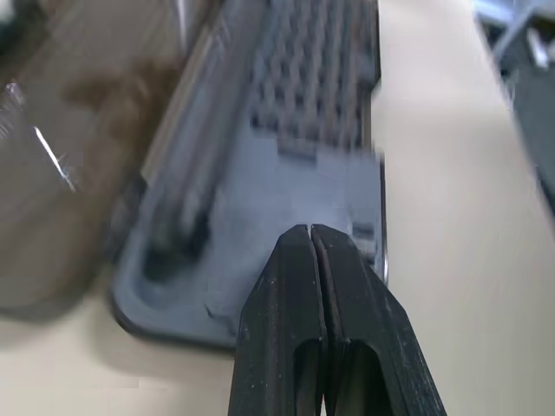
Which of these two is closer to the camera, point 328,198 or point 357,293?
point 357,293

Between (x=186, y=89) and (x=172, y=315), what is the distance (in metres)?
0.079

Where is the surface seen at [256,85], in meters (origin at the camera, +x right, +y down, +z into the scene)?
(-0.009, -0.049, 0.135)

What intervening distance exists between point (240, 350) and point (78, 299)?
63mm

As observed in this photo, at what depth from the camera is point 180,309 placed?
87 mm

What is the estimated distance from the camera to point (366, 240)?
0.106 m

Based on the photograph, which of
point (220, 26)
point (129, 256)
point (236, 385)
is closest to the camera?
point (236, 385)

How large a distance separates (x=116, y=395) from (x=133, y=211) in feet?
0.161

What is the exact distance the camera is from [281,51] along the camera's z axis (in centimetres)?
14.8

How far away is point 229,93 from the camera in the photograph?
0.127 meters

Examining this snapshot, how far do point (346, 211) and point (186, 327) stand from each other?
0.060m

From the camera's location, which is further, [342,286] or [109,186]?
[109,186]

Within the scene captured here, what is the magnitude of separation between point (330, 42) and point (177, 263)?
0.415 feet

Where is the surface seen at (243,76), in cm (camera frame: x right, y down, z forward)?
(-1.4, -5.3, 13.4)

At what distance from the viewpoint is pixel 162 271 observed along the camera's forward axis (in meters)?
0.089

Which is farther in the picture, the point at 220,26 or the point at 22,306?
the point at 220,26

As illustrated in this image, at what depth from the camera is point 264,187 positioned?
0.110 meters

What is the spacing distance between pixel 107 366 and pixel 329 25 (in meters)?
0.169

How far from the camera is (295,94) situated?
0.136m

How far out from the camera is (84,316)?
0.316 feet

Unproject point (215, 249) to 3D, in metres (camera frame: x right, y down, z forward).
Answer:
(-0.017, 0.011, 0.095)

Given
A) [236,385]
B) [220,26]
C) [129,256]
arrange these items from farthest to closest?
[220,26], [129,256], [236,385]

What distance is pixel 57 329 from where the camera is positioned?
0.094 m
